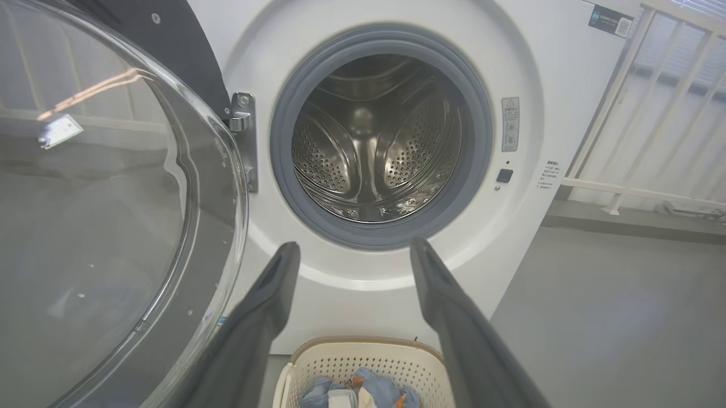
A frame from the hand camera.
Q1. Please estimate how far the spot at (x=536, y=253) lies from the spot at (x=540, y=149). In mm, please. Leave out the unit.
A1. 875

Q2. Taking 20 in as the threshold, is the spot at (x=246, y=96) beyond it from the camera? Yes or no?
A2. no

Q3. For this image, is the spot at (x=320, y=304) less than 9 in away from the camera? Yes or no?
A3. no

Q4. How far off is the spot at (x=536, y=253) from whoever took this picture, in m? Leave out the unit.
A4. 1.109

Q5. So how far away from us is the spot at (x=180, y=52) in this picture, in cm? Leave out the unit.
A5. 21.1

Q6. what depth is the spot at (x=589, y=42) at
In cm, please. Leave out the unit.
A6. 33.9

